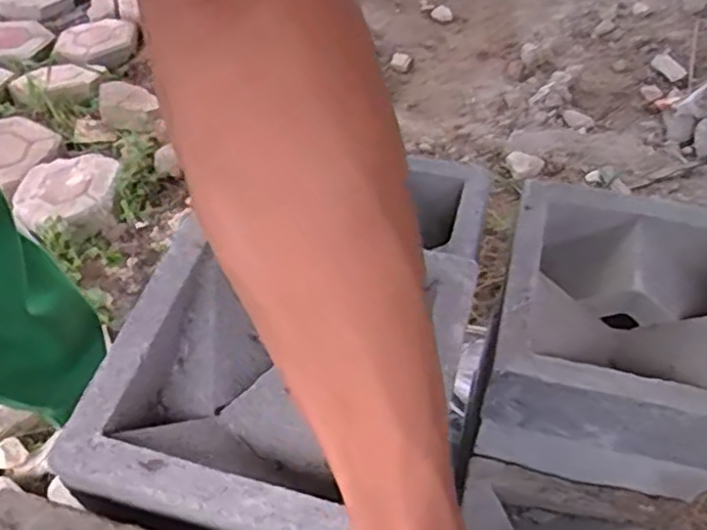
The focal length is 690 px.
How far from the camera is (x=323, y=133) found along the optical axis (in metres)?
0.215

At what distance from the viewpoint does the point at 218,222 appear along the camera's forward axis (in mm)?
249

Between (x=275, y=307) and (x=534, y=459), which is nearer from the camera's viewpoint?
(x=275, y=307)

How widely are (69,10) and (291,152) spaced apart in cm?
195.1

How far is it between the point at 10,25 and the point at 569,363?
178.6 centimetres

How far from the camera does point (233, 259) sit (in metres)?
0.252

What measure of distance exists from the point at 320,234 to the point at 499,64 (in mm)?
1634

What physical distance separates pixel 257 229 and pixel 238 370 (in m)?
0.220

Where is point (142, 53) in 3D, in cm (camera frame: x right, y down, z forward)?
(-52.6, -52.7, 172.8)

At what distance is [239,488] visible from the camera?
0.357 meters

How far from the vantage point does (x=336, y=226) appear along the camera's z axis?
224 millimetres

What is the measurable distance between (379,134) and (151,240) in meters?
1.057

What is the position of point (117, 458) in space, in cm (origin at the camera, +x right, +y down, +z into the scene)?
(-12.5, 10.3, 36.8)

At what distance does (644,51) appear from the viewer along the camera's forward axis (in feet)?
5.958

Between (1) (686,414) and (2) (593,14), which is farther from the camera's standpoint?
(2) (593,14)

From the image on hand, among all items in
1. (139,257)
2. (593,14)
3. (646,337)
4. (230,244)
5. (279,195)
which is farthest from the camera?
(593,14)

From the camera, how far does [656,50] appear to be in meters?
1.806

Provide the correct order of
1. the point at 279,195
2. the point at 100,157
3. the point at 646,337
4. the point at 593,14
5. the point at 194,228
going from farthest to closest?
the point at 593,14
the point at 100,157
the point at 646,337
the point at 194,228
the point at 279,195

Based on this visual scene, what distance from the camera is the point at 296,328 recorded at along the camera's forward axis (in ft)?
0.821

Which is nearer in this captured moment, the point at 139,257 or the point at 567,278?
the point at 567,278

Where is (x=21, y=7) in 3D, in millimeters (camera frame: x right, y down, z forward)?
(-892, -692, 1864)

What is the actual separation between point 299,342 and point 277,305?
0.62 inches

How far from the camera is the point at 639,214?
598 millimetres
